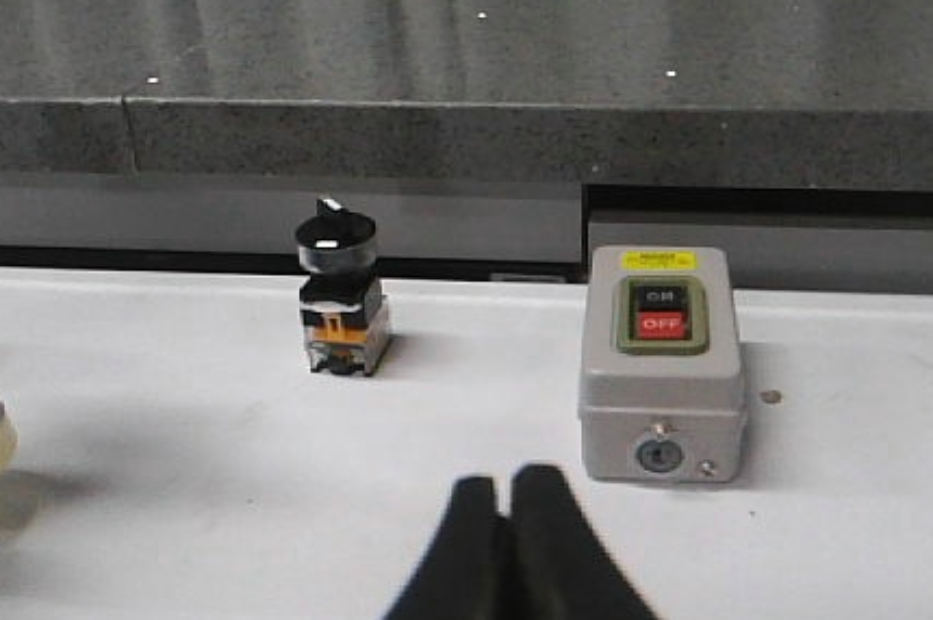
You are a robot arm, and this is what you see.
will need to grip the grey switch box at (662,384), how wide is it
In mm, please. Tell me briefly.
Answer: The width across the grey switch box at (662,384) works out to 56 millimeters.
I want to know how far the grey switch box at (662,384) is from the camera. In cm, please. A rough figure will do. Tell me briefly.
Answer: The distance between the lens and the grey switch box at (662,384) is 37 centimeters.
